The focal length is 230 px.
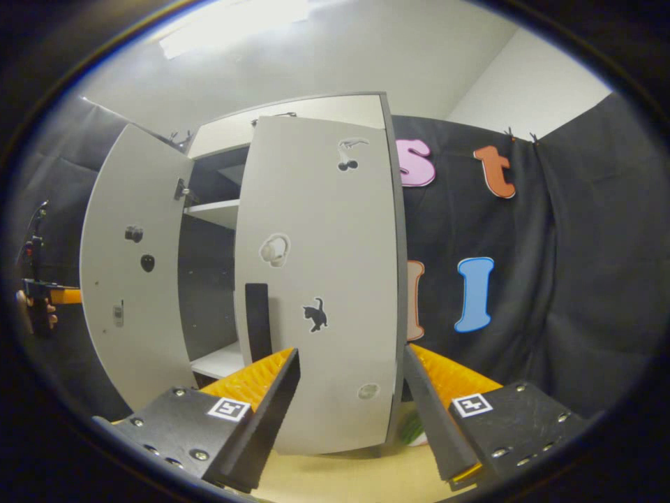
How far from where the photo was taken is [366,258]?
0.36 metres

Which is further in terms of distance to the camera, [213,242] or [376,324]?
[213,242]

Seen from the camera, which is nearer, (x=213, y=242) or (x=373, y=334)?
(x=373, y=334)

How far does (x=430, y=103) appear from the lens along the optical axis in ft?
4.92

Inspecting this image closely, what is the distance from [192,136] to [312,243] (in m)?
0.57

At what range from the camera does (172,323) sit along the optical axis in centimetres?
39.9

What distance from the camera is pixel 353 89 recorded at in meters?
1.44

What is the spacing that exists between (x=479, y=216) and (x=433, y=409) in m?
0.83

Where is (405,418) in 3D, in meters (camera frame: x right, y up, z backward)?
(0.247, -0.693, -0.570)

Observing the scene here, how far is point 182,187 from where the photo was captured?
1.451ft

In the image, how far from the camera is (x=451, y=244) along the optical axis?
70.3 centimetres

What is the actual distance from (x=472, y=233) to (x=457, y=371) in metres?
0.75

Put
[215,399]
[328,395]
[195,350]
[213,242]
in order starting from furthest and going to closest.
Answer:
1. [213,242]
2. [195,350]
3. [328,395]
4. [215,399]

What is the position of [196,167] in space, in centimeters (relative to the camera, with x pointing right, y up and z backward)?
(-37.9, 25.9, -48.5)

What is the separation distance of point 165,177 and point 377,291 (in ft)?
1.73

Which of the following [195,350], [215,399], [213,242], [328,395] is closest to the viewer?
[215,399]

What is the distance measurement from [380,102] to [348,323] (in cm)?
55.4

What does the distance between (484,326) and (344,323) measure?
0.67 meters

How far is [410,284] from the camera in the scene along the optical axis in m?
0.71

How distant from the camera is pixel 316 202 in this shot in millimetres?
345

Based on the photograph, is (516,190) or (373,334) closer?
(373,334)

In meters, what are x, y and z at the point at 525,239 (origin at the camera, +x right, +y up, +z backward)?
(0.759, 0.059, -0.660)

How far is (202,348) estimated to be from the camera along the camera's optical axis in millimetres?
502
